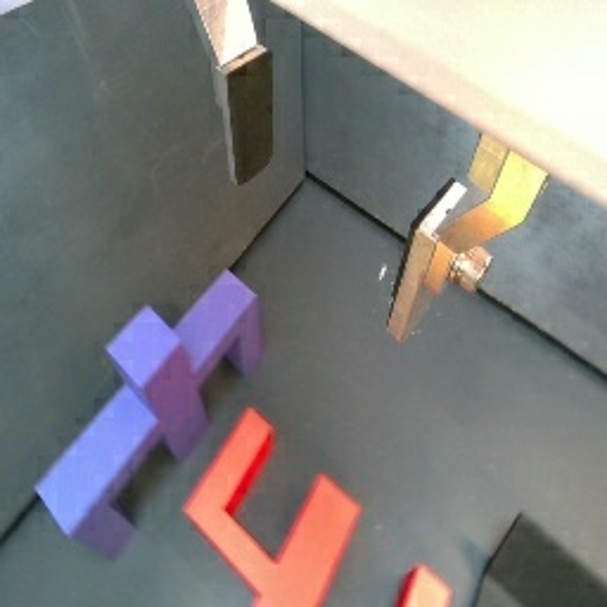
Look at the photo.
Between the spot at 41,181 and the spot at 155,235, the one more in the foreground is the spot at 41,181.
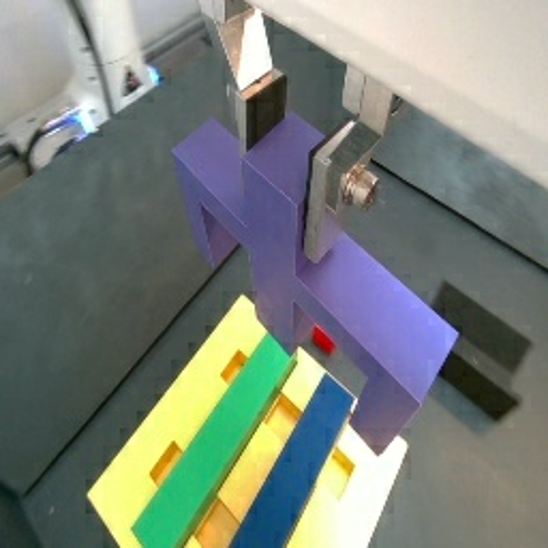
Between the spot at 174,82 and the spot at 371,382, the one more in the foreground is the spot at 371,382.
